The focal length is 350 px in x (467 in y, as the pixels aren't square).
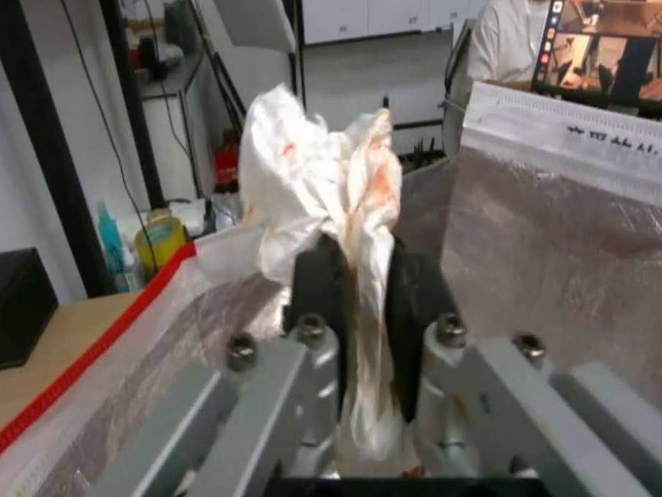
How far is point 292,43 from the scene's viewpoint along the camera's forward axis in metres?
1.502

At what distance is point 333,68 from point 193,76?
44.66 inches

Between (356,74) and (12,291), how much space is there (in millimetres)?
2546

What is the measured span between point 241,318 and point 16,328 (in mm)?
526

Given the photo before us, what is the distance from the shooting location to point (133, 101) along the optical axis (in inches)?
44.79

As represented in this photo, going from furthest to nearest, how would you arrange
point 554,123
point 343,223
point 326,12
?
point 326,12, point 554,123, point 343,223

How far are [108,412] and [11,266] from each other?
1.858 feet

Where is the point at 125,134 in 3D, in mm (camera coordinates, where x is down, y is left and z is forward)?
(-303, 732, 1241)

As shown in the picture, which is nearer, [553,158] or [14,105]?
[553,158]

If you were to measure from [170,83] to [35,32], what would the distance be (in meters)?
0.904

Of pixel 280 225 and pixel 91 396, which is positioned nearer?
pixel 280 225

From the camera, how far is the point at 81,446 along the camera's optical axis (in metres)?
0.168

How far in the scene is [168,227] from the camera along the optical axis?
3.151 feet

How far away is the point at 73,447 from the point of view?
0.164 metres

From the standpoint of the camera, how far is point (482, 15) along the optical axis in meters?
1.724

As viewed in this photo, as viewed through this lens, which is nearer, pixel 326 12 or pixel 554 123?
pixel 554 123

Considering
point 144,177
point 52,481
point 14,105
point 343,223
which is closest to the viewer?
point 343,223

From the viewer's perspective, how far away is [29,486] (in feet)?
0.486

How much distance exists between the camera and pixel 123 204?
3.869 feet

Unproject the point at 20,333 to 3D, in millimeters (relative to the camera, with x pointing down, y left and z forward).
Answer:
(101, 491, 550)

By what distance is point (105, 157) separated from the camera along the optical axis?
3.611ft

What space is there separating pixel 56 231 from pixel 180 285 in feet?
2.645

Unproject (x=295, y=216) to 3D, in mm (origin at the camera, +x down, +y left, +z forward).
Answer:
(-8, 12, 118)
